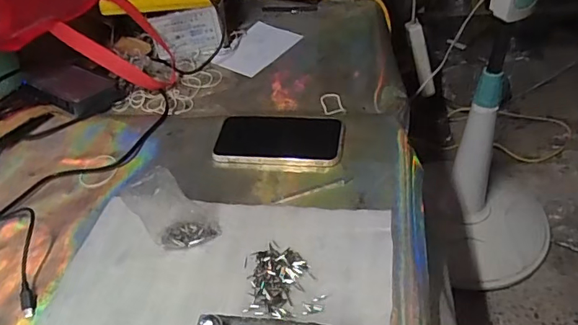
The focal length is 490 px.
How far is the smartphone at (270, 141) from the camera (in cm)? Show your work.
Edges: (216, 140), (342, 143)
Actual span across the view ≈ 14.9 cm
Apparent span = √((342 - 216)² + (143 - 140)²) = 126 px
Depth = focal length · actual span / apparent span = 490 · 14.9 / 126 = 57.9 cm
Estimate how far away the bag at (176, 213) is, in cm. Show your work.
Edges: (147, 172), (203, 243)
Actual span across the view ≈ 8.6 cm
Apparent span = √((203 - 147)² + (243 - 172)²) = 90 px
Depth = focal length · actual span / apparent span = 490 · 8.6 / 90 = 46.8 cm
